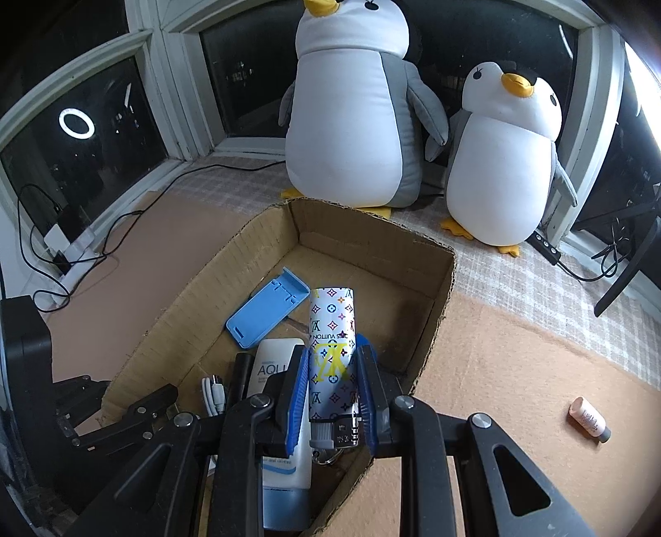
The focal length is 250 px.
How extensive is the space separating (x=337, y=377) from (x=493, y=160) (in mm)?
229

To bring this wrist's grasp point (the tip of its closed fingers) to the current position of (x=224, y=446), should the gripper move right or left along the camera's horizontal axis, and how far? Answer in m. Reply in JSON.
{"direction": "left", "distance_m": 0.030}

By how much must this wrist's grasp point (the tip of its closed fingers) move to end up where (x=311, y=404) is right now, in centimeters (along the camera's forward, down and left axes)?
(-2.6, 1.4, 1.0)

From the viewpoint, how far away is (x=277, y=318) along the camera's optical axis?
0.21 meters

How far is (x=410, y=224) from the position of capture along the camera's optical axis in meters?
0.29

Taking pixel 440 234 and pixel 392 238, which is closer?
pixel 392 238

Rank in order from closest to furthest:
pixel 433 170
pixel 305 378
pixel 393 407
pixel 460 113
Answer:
pixel 393 407 → pixel 305 378 → pixel 460 113 → pixel 433 170

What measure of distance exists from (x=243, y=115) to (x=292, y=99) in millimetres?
260

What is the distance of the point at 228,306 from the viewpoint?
0.22 meters

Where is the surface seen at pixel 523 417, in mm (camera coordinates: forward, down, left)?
(146, 109, -160)

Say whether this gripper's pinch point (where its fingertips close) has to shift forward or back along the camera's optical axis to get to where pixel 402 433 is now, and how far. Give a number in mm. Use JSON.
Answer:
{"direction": "back", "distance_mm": 64}

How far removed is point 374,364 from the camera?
0.10m

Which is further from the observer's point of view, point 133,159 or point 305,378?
point 133,159

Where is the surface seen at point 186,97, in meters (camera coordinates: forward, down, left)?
(0.368, -0.406, 0.311)

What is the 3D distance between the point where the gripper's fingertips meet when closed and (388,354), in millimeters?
75

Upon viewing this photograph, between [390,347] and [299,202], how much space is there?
152 millimetres

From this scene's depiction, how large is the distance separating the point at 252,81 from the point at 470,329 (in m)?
0.53

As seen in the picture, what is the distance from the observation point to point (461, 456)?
0.06m

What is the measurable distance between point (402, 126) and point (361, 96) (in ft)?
0.17

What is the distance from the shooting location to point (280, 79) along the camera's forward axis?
1.084 feet

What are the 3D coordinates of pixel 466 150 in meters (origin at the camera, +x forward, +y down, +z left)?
(0.201, -0.135, -0.133)

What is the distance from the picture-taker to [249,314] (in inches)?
8.57

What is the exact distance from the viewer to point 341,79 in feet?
0.61

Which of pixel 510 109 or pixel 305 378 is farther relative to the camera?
pixel 510 109

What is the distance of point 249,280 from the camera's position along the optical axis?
229mm

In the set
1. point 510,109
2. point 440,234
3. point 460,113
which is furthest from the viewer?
point 440,234

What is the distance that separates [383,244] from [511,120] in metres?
0.17
